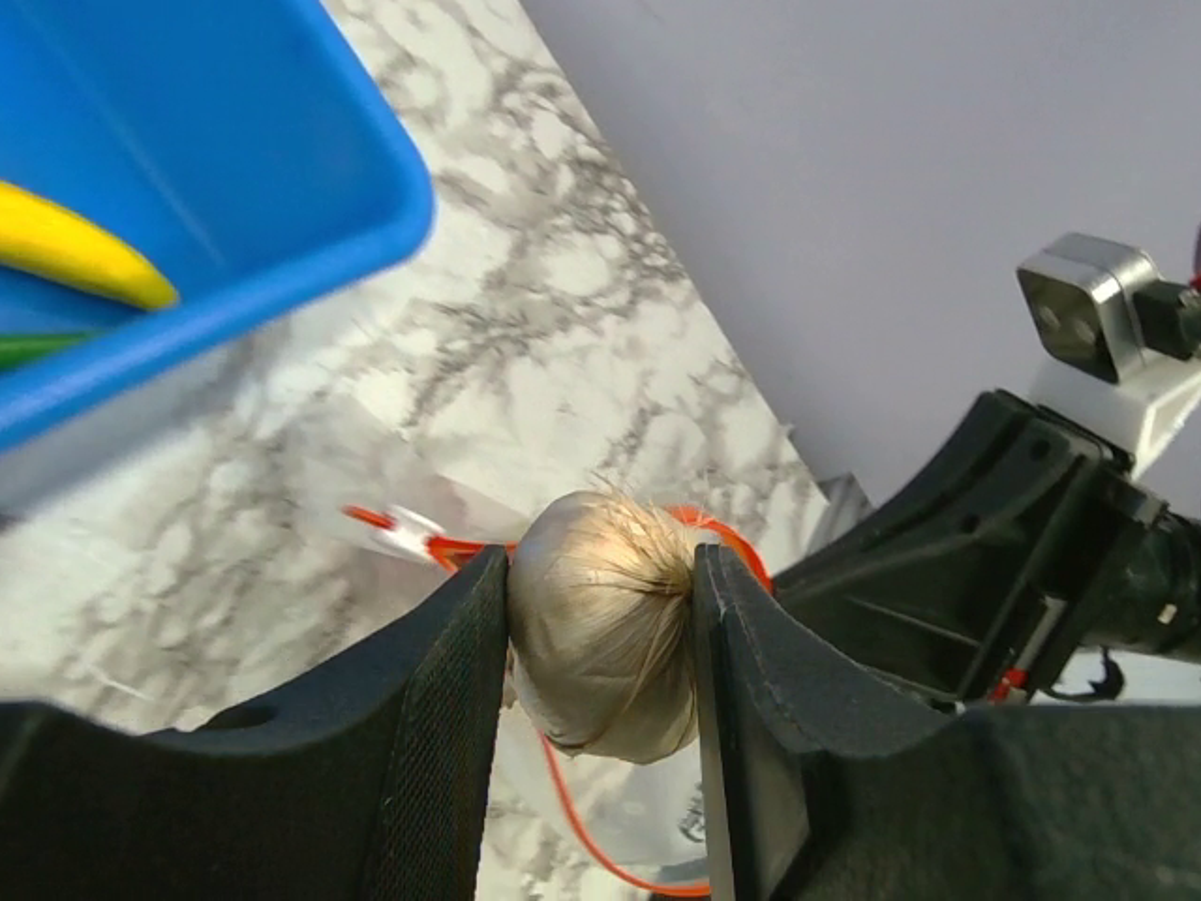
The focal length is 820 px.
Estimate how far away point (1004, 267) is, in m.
0.68
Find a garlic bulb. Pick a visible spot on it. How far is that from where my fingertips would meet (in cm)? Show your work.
Where the fingertips would meet: at (601, 562), depth ≈ 14.9 cm
Garlic bulb: at (605, 629), depth ≈ 13.5 cm
Forward = object depth - fingertip depth = 13.5 - 14.9 = -1.4 cm
Right of the fingertips ≈ 0.1 cm
Down from the fingertips ≈ 1.0 cm
Distance = sqrt(forward^2 + right^2 + down^2) = sqrt((-1.4)^2 + 0.1^2 + 1.0^2) = 1.7 cm
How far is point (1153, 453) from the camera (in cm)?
27.3
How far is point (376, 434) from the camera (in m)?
0.45
